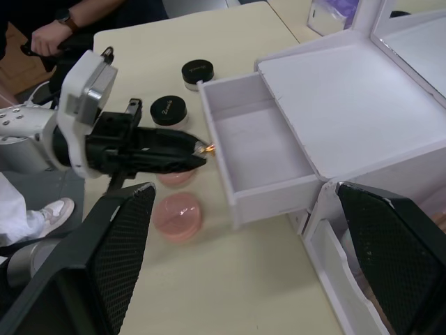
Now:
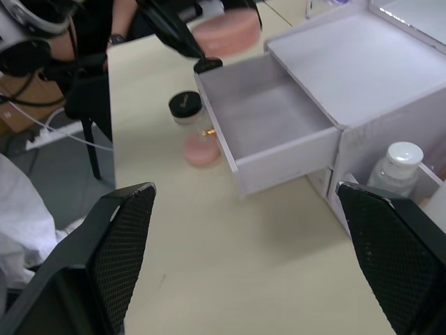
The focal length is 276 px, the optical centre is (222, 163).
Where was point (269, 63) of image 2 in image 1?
[258, 84]
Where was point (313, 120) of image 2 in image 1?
[296, 157]
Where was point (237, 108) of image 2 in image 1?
[218, 130]
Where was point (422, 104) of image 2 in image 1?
[411, 161]
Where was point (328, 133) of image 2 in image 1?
[310, 181]
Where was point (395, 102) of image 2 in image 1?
[383, 159]
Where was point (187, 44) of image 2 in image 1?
moved
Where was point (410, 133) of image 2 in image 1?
[395, 185]
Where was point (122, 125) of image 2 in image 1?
hidden
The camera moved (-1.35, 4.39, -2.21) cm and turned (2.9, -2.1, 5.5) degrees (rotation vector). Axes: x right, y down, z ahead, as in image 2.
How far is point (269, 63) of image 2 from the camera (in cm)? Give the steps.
Same point in image 1: (258, 84)
Lens distortion: small
Without the rotation = (258, 84) rotated by (-2.9, 2.1, -5.5) degrees = (261, 95)
Shift in y = 95 - 63 = 32 px
Pixels from centre = 95 - 163 = -68 px
Depth = (focal length × move down - pixels from centre × move ahead) / shift = (276 × 4.39 - (-68) × (-2.21)) / 32 = (1211.64 - 150.28) / 32 = 1061.36 / 32 = 33.2 cm
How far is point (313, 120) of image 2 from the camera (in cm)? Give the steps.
Same point in image 1: (296, 157)
Lens distortion: small
Without the rotation = (296, 157) rotated by (-2.9, 2.1, -5.5) degrees = (307, 163)
Shift in y = 163 - 120 = 43 px
Pixels from centre = 163 - 163 = 0 px
Depth = (focal length × move down - pixels from centre × move ahead) / shift = (276 × 4.39 - 0 × (-2.21)) / 43 = (1211.64 - 0) / 43 = 1211.64 / 43 = 28.2 cm
